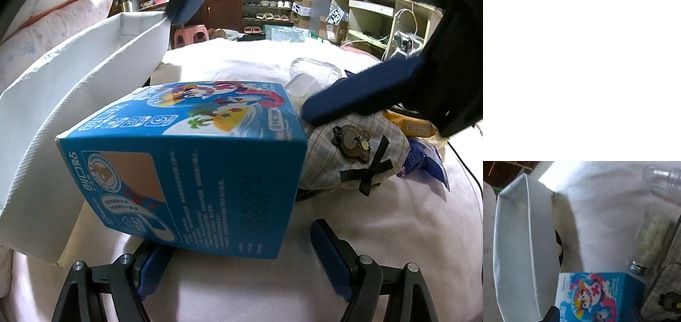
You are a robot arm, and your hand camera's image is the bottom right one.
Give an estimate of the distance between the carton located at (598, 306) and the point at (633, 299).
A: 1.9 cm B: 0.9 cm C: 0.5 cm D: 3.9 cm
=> D
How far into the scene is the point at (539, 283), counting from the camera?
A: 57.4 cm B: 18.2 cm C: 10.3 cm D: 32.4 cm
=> B
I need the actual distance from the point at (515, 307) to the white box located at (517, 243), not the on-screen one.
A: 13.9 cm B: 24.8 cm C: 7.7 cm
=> A
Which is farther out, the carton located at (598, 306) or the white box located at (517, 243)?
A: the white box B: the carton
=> A
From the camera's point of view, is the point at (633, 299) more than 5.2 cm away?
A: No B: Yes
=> B
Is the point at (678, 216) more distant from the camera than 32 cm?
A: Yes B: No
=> B
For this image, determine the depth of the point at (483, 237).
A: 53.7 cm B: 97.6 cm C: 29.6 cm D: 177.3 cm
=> C
